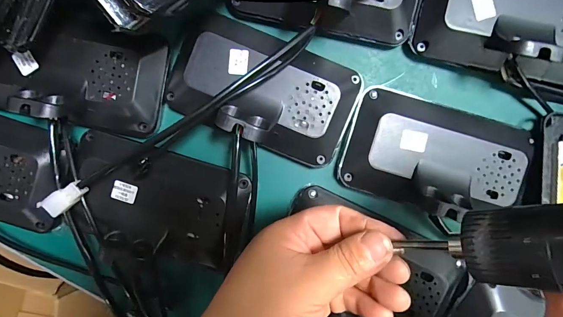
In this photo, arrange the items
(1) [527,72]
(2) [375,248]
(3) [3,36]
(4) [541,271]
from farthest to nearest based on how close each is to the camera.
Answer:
(1) [527,72]
(3) [3,36]
(2) [375,248]
(4) [541,271]

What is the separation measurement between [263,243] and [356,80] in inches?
6.42

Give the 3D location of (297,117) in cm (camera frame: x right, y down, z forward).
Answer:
(1.3, -3.4, 26.1)

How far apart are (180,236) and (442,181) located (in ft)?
0.725

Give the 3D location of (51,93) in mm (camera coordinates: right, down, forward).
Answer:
(-188, -53, 254)

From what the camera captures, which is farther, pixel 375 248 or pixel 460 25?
pixel 460 25

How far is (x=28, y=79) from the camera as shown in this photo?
0.257 metres

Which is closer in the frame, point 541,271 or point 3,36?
point 541,271

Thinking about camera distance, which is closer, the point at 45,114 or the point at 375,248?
the point at 375,248

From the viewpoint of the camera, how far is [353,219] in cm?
19.8

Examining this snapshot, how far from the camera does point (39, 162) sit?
0.856 feet

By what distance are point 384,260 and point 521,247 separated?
0.216ft

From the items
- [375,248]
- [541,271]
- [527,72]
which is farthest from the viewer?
[527,72]

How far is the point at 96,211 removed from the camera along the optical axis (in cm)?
26.1

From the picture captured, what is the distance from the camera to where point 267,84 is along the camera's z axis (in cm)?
25.9

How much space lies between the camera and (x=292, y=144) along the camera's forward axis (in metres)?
0.277

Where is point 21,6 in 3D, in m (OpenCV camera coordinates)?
(-0.188, -0.110, 0.224)

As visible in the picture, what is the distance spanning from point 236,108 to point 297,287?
142 mm

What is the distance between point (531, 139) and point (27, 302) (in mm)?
1472

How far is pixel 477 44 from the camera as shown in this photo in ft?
0.870

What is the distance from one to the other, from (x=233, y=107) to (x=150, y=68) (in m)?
0.084

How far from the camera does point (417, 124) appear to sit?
264 millimetres

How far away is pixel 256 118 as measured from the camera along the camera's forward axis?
0.249 m
